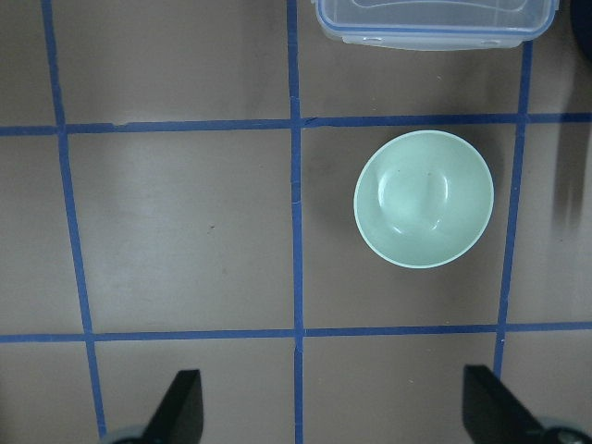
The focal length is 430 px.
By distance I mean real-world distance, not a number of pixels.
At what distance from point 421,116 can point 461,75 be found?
0.056 metres

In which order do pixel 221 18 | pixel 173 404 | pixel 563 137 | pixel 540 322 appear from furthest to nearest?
pixel 540 322 → pixel 563 137 → pixel 221 18 → pixel 173 404

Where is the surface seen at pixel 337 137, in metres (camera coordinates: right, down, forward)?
(0.038, -0.087, 0.455)

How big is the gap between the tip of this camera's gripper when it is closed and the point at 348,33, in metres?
0.298

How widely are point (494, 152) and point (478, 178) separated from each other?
0.199 feet

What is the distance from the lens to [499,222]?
0.477m

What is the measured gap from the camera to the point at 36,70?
1.424 ft

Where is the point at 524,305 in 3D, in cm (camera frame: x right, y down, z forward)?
(26.0, 10.1, 49.9)

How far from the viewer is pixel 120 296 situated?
49.0 centimetres

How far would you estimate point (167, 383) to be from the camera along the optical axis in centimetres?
51.7

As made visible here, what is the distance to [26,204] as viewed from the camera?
46.4 centimetres

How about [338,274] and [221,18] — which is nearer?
[221,18]

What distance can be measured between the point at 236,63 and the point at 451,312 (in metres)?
0.367

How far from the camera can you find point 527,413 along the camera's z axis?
0.113 meters

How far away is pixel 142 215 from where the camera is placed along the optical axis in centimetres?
47.0

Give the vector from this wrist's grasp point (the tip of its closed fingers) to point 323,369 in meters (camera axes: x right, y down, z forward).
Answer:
(0.015, 0.121, 0.355)

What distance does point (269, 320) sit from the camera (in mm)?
500

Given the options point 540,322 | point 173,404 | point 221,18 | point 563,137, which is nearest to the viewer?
point 173,404

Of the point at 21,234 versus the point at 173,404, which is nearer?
the point at 173,404

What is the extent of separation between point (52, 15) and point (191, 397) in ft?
1.462

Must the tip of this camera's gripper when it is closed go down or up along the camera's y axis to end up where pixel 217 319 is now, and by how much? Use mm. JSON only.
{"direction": "down", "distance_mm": 57}

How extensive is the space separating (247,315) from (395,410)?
22.0 cm

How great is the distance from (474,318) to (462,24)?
0.323m

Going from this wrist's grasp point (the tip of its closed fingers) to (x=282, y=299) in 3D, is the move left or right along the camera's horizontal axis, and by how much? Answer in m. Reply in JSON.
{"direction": "left", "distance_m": 0.033}

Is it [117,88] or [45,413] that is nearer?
[117,88]

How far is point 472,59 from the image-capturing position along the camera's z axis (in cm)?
43.9

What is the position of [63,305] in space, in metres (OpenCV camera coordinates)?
(-0.275, 0.100, 0.492)
